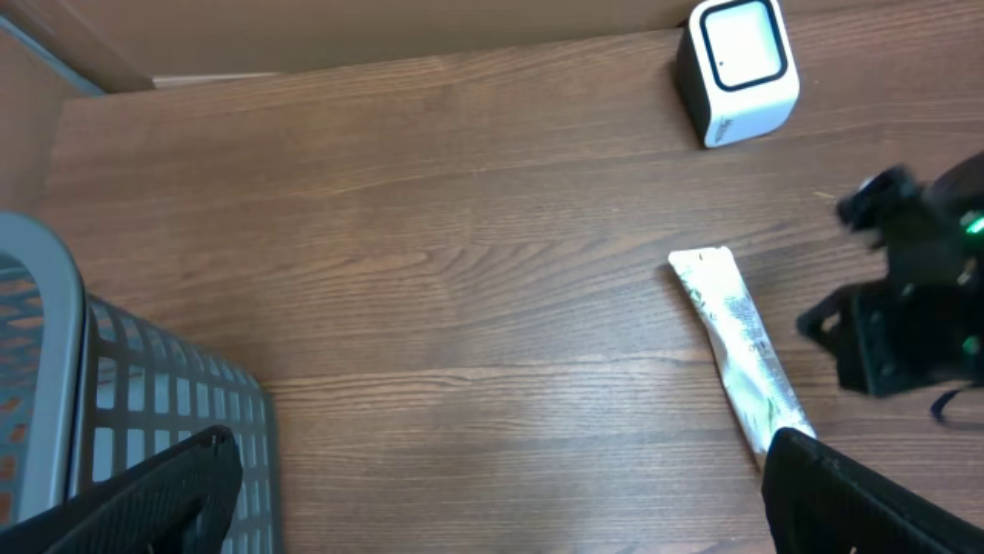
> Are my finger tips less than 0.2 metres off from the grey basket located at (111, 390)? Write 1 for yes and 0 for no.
0
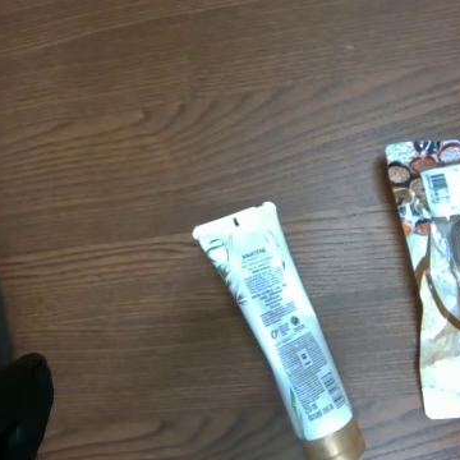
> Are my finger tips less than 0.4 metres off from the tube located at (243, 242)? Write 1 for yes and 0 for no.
1
